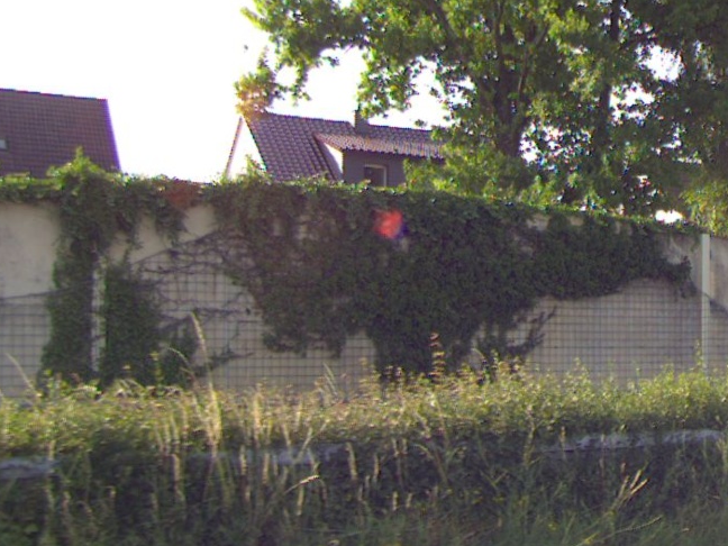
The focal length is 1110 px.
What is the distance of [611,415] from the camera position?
7.55 meters

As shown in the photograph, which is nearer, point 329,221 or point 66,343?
point 66,343

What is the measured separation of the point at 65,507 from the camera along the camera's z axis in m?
6.28

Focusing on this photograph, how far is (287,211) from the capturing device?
1948cm

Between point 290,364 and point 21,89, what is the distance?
27.1 metres

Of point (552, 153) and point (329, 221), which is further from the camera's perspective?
point (552, 153)

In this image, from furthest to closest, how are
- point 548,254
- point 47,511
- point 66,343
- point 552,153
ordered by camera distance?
point 552,153
point 548,254
point 66,343
point 47,511

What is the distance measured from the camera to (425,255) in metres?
20.2

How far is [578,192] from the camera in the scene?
26125mm

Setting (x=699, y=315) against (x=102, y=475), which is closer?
(x=102, y=475)

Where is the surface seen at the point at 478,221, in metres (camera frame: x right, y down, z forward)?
(2.17, -0.92, 20.79)

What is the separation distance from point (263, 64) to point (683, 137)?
11180 mm

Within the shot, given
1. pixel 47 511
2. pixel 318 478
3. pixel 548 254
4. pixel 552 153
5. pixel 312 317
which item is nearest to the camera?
pixel 47 511

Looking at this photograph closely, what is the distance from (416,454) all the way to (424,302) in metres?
13.3

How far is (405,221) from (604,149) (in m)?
6.28

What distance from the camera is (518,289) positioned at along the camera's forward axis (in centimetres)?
2098

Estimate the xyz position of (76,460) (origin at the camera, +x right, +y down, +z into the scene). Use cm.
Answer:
(-152, 98, 634)

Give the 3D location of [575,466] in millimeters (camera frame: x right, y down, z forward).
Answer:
(1434, 1262, 7356)

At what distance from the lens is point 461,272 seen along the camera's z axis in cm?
2055

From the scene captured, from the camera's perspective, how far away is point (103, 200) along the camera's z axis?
18.3m

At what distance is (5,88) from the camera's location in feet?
141

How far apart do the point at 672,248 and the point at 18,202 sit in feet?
40.6

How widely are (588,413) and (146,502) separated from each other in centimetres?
296
